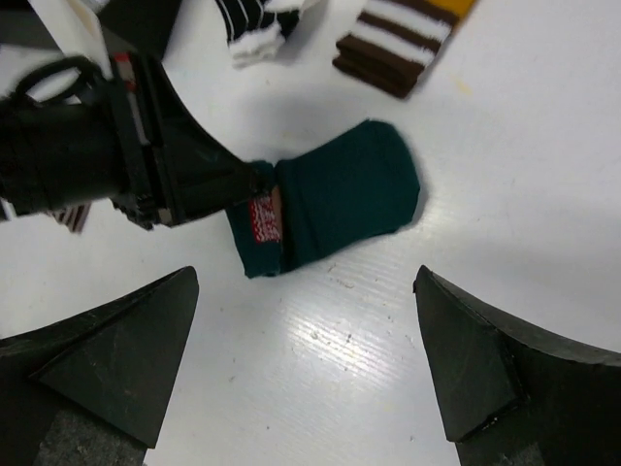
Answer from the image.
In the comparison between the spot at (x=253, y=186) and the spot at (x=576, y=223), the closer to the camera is the spot at (x=576, y=223).
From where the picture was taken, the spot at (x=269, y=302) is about 0.305 m away.
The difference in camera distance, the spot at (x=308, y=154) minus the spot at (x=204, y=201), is 0.054 m.
